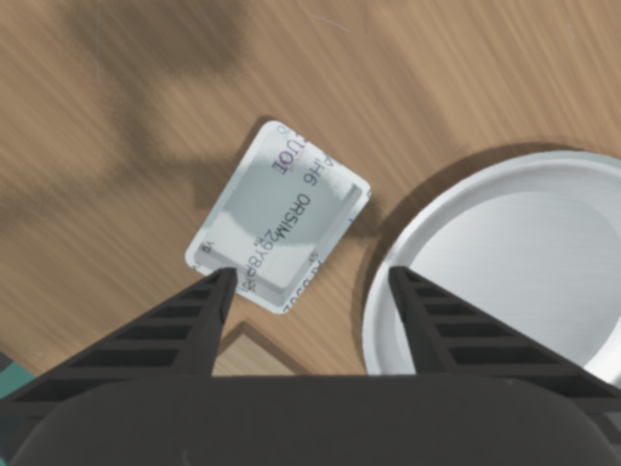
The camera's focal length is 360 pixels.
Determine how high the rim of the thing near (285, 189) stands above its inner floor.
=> roughly 0.013 metres
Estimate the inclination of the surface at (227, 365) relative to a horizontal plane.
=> roughly 0°
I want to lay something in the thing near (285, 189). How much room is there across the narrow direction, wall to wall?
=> roughly 0.047 metres
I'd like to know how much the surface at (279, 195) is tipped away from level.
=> roughly 0°
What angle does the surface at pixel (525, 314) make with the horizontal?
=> roughly 0°
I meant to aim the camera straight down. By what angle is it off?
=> roughly 18°
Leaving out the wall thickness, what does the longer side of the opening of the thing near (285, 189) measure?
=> roughly 0.067 metres
